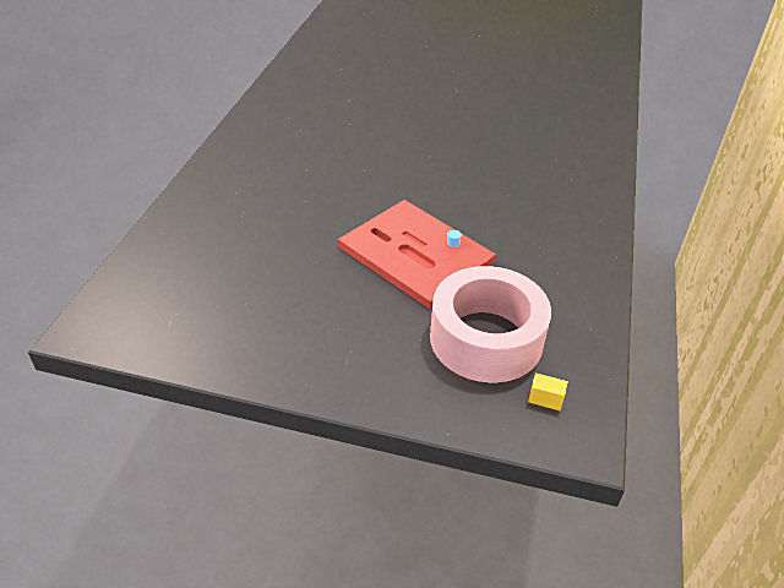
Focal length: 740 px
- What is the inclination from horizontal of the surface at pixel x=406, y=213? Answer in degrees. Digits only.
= 0
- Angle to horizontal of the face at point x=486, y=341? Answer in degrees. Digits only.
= 2
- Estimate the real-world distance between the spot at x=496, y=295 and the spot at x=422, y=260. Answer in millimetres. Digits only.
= 109
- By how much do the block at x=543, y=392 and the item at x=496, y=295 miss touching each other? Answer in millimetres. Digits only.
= 16
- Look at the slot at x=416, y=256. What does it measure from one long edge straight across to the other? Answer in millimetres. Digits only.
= 15
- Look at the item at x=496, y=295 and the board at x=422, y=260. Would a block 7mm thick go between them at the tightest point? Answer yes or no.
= Yes.
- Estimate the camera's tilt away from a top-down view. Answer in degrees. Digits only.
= 46
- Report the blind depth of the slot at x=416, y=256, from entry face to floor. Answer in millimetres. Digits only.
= 7
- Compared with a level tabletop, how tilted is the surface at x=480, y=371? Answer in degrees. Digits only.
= 90
